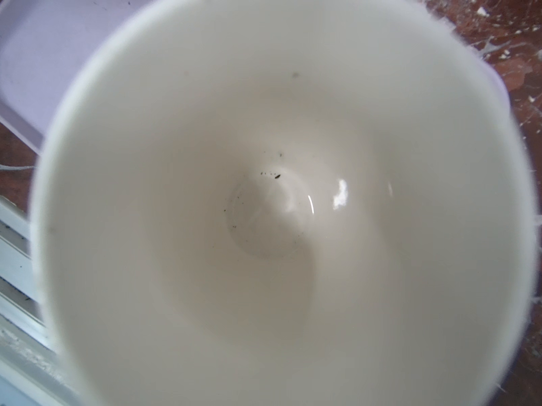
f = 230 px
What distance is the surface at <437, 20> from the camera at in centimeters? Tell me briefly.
Roughly 17.0 centimetres.

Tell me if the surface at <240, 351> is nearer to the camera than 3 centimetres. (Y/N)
N

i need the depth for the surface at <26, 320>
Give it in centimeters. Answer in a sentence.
I'd estimate 14.9 centimetres.

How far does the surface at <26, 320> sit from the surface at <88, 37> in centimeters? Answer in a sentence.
I get 19.0 centimetres.

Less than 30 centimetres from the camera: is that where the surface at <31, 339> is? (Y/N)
Y

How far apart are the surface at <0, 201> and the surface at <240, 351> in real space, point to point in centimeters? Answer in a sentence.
I get 20.6 centimetres.

